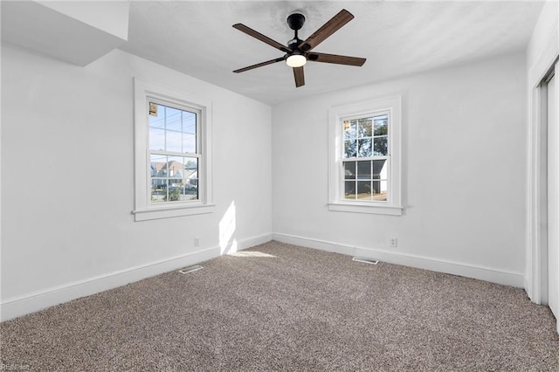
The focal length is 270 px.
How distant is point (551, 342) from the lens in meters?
1.89

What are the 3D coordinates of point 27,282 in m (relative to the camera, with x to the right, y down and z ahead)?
(-2.16, 0.83, 2.32)

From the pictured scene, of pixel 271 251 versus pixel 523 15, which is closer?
pixel 523 15

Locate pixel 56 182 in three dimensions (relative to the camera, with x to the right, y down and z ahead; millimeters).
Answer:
(-2046, -28, 2479)

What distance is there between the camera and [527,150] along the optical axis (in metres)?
2.68

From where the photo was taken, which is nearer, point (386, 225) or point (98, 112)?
point (98, 112)

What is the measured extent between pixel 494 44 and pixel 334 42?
159 centimetres

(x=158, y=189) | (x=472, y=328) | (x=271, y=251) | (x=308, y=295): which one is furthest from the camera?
(x=271, y=251)

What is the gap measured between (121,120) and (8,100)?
0.89m

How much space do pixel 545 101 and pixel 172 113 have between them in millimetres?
3988

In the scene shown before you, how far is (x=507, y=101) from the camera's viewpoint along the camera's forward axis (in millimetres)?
2914

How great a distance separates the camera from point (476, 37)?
2596mm

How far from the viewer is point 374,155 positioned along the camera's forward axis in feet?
12.9

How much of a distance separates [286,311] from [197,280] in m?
1.21

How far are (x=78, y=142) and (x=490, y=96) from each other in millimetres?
4346

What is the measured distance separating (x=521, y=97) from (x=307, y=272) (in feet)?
9.88

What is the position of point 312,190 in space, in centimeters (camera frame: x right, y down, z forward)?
(54, 8, 449)

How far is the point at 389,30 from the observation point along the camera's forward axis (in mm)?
2504

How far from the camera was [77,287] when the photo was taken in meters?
2.59

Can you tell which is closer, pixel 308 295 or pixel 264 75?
pixel 308 295

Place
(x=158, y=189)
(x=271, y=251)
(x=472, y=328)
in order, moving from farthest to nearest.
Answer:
(x=271, y=251) → (x=158, y=189) → (x=472, y=328)

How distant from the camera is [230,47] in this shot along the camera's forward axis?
2.83 metres

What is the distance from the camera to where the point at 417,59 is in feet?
10.1
